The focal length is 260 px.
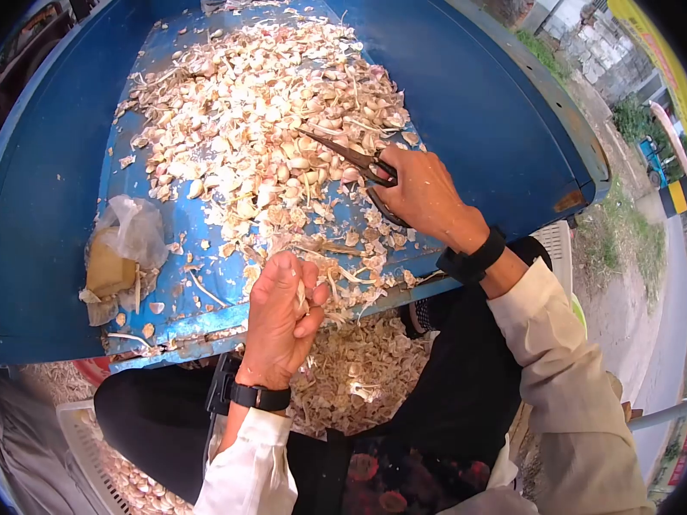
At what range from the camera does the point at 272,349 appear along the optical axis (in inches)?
8.60

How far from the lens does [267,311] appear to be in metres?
0.227

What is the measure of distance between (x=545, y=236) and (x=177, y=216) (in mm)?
963

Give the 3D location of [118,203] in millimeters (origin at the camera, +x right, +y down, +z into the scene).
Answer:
(-295, -77, 248)

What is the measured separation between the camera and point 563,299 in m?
0.202

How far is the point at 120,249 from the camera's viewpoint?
0.236 metres

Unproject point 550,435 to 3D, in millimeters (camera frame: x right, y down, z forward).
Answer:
(202, 165, 148)

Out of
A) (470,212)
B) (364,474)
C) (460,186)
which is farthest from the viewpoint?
(460,186)

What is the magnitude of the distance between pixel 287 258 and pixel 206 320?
0.559 feet

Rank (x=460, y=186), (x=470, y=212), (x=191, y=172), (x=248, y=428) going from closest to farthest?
(x=248, y=428) → (x=470, y=212) → (x=191, y=172) → (x=460, y=186)

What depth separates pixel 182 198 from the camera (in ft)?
1.124

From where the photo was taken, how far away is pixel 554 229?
2.131 feet

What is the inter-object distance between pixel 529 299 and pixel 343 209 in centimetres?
26.9

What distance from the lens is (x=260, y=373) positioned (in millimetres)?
216

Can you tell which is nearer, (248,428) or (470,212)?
(248,428)

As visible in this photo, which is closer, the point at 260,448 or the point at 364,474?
the point at 260,448

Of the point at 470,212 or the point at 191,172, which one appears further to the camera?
the point at 191,172

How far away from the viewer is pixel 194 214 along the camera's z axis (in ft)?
1.113

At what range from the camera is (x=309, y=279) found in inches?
10.02

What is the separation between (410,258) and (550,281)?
7.85 inches

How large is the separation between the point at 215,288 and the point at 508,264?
342 millimetres

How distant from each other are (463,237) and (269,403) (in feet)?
0.798

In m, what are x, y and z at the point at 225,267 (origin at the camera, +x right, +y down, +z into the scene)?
(-0.157, 0.012, 0.326)
